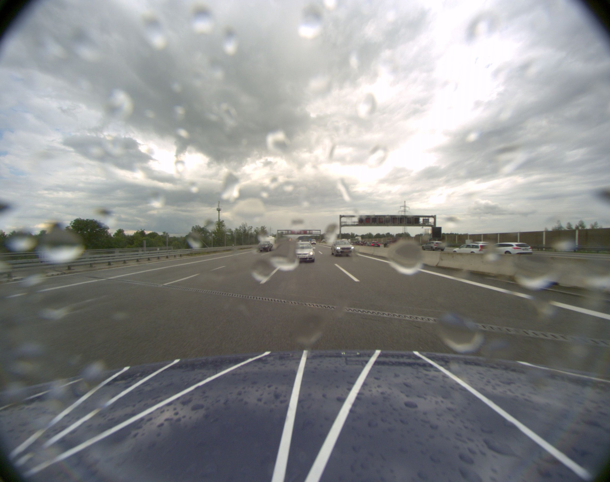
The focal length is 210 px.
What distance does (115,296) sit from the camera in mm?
6942

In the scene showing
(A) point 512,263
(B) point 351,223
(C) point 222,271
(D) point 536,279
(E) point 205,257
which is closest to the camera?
(D) point 536,279

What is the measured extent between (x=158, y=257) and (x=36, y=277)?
9.92m

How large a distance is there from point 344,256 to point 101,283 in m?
16.6

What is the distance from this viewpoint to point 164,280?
9.73m

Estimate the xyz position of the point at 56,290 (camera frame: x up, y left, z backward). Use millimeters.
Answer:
(-1781, 9484, -8145)

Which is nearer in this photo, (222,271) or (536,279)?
(536,279)

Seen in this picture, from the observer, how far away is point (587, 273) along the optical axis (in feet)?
18.1

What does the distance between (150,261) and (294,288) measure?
735 inches

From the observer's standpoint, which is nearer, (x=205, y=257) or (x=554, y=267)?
(x=554, y=267)

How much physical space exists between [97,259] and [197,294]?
15.0 m

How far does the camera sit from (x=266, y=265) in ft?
48.3

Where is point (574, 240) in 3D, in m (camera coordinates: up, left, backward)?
(0.39, -35.26, -28.17)

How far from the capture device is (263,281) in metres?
9.06

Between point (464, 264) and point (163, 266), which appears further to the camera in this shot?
point (163, 266)

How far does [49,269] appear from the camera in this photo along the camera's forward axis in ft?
39.3

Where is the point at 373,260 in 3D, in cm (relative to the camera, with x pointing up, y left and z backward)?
(-127, -499, -1596)

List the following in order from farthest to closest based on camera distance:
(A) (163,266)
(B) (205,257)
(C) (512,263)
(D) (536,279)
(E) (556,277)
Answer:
(B) (205,257) → (A) (163,266) → (C) (512,263) → (D) (536,279) → (E) (556,277)

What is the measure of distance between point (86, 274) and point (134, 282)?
604cm

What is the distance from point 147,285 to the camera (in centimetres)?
869

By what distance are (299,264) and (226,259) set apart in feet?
34.8

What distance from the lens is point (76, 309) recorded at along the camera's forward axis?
5684 mm

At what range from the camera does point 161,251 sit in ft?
75.9
